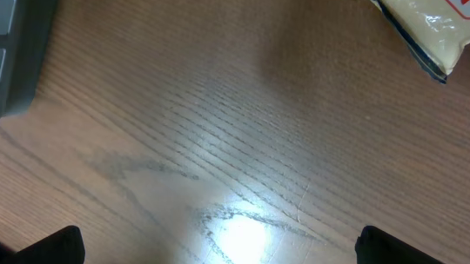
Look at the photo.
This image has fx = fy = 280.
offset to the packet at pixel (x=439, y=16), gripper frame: 10.5 centimeters right, 6.8 centimeters up, 7.4 centimeters forward
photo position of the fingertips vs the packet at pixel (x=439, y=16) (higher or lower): lower
